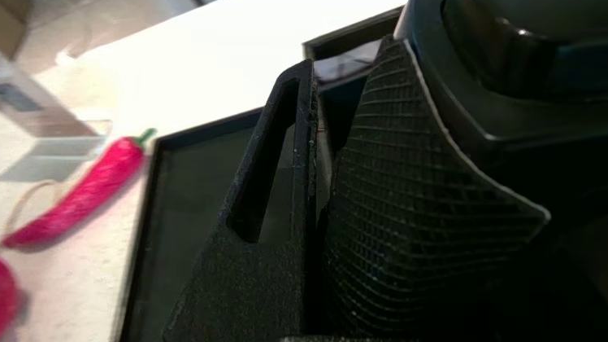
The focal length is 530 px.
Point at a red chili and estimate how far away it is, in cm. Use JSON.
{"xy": [81, 190], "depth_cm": 47.2}
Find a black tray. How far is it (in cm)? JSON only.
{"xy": [167, 216], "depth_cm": 43.9}
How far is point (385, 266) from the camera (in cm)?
6.8
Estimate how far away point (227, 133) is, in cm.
47.2
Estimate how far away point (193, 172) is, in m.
0.459
